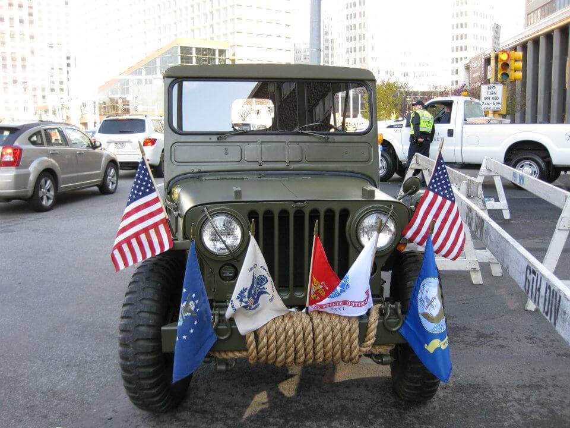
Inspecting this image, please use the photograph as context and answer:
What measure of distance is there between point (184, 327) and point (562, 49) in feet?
154

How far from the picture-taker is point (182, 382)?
11.8 ft

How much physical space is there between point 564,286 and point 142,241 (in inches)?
83.7

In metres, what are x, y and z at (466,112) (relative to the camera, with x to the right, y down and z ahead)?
(4.03, -2.26, 13.86)

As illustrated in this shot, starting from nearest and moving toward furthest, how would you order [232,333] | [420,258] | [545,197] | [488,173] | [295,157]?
[232,333]
[420,258]
[295,157]
[545,197]
[488,173]

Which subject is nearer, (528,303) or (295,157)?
(295,157)

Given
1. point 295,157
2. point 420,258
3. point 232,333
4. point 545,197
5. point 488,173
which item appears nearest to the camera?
point 232,333

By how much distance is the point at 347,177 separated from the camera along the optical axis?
4398 mm

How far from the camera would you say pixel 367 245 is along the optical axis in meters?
3.20

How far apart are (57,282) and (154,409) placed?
11.7 ft

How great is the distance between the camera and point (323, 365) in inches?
168

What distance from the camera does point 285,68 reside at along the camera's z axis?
15.1 ft

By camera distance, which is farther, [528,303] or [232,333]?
[528,303]

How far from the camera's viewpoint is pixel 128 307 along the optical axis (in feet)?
10.9

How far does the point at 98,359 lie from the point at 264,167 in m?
1.79

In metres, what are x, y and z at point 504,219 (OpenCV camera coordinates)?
(3.49, 0.08, 9.92)

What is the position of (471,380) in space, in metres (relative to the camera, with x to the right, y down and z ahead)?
(1.20, 1.07, 4.02)

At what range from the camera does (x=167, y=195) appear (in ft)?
14.8

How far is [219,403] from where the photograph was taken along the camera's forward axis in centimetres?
371

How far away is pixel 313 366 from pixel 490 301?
222cm

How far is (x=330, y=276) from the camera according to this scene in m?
3.24

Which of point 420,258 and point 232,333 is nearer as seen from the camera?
point 232,333

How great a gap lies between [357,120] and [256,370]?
6.47ft
